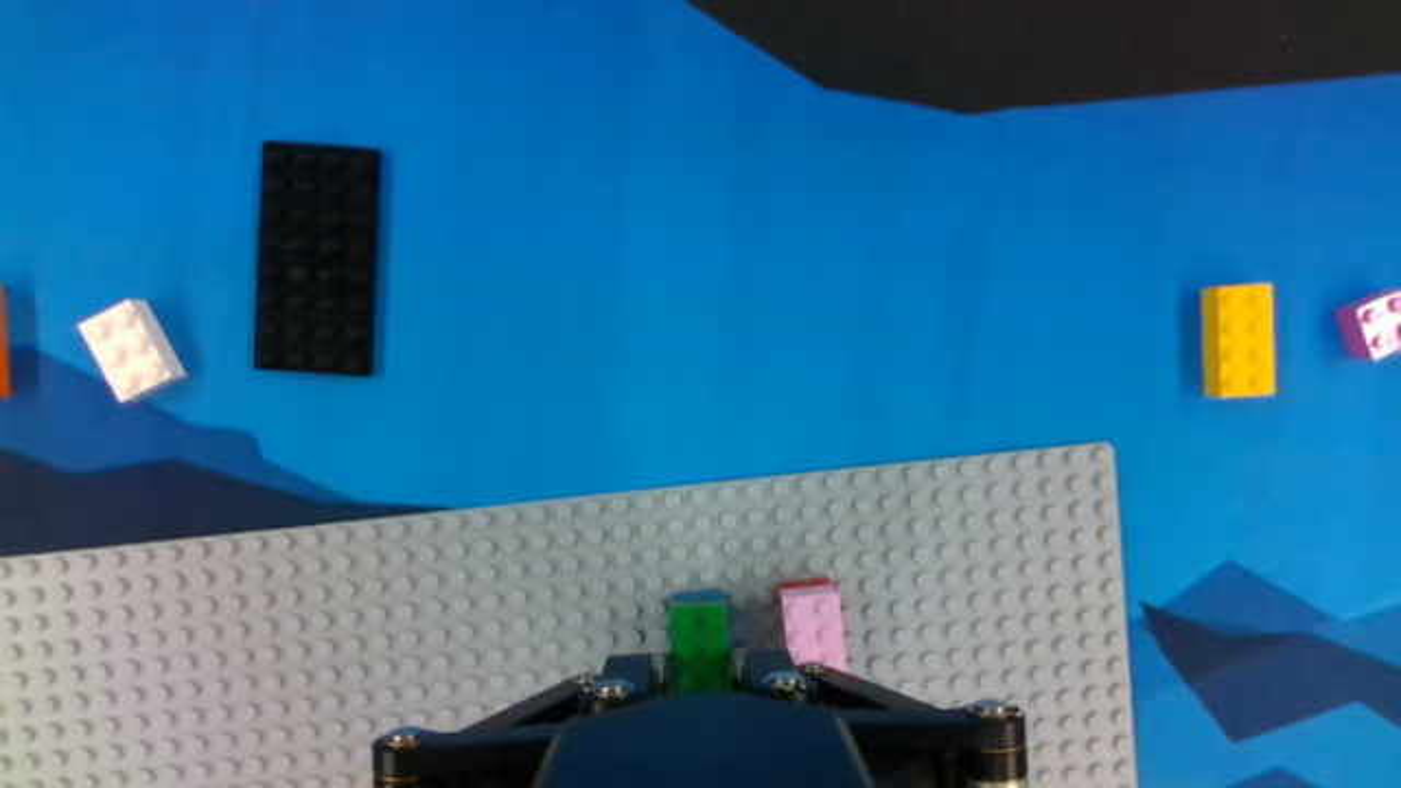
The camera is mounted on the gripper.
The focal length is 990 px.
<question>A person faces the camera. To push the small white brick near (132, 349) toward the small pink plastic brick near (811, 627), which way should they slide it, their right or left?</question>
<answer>left</answer>
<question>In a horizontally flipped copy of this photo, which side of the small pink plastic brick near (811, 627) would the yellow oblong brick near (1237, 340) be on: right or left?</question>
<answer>left</answer>
